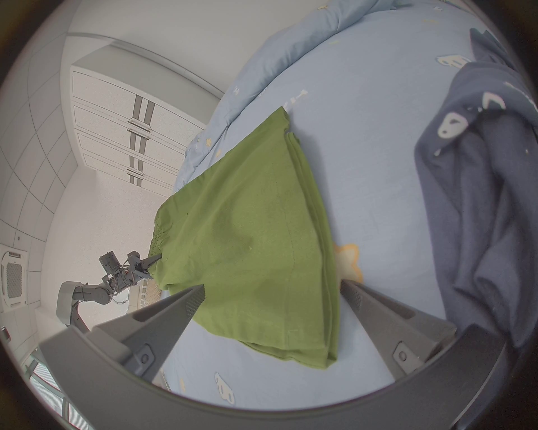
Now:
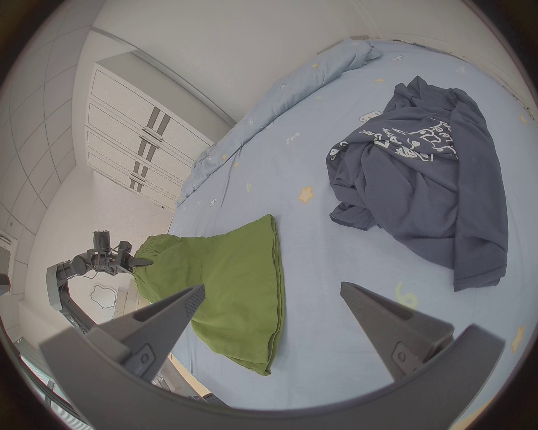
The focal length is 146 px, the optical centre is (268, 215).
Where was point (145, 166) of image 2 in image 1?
[140, 160]
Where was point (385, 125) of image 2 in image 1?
out of view
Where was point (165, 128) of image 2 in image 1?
[151, 117]
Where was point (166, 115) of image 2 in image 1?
[149, 102]
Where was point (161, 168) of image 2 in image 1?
[156, 160]
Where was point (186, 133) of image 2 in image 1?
[175, 119]
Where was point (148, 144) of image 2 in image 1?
[138, 136]
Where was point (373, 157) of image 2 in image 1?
out of view
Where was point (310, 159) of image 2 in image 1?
[341, 142]
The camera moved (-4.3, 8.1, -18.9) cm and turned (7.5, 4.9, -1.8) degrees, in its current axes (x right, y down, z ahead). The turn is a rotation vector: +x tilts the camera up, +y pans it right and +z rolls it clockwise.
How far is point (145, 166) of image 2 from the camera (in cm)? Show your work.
Same point in image 1: (140, 160)
Lens distortion: too large to triangulate
Depth by eye ≈ 137.3 cm
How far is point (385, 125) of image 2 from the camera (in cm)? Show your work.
Same point in image 1: out of view, so can't triangulate
Depth by eye ≈ 16.8 cm
